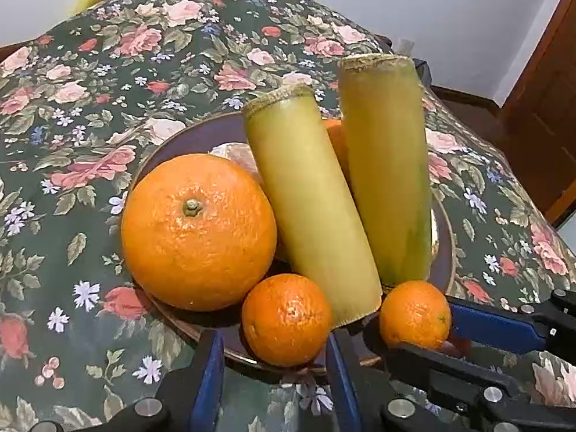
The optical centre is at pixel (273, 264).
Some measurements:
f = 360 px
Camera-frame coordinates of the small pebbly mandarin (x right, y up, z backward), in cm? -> 0.3, -2.6, -13.0
